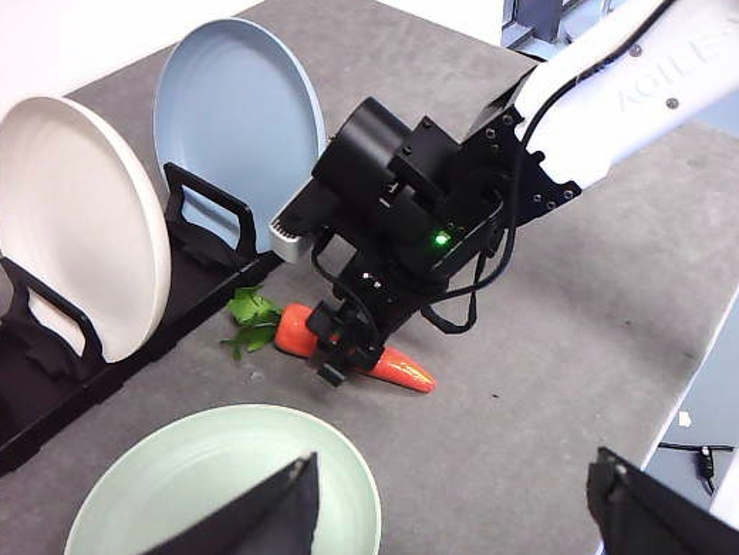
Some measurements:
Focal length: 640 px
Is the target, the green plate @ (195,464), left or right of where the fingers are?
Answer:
left
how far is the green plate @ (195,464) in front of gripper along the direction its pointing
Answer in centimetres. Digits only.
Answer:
29.2
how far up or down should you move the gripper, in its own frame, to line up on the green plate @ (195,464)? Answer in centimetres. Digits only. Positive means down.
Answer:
17.5
